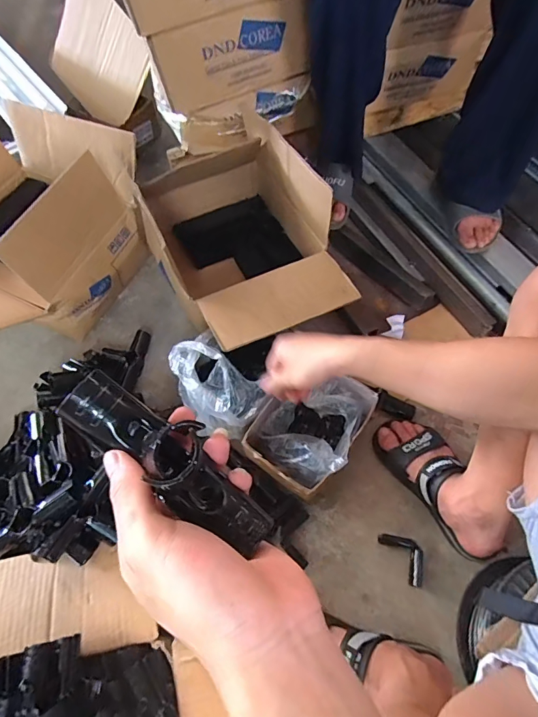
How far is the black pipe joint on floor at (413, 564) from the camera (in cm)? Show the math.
Edge pixels: (382, 533), (421, 587)
True size ~ 10.4 cm
Size in pixels = sqrt((421 - 382)**2 + (587 - 533)**2) = 67 px
Focal length ~ 400 px
Depth = focal length * true size / size in pixels = 400 * 10.4 / 67 = 62.1 cm
